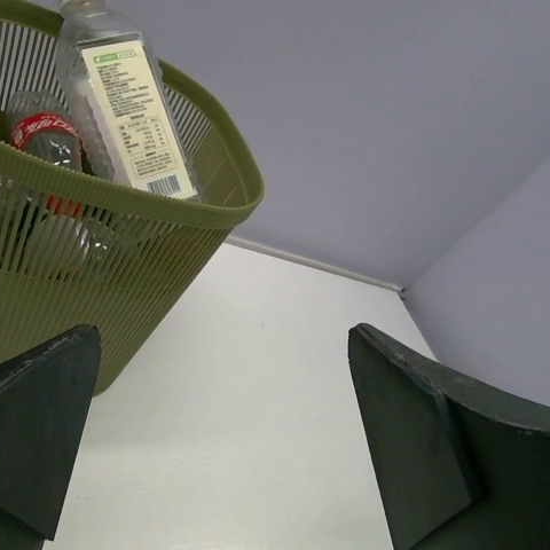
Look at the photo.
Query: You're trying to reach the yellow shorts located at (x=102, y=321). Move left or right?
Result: not visible
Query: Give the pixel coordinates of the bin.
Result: (x=9, y=287)
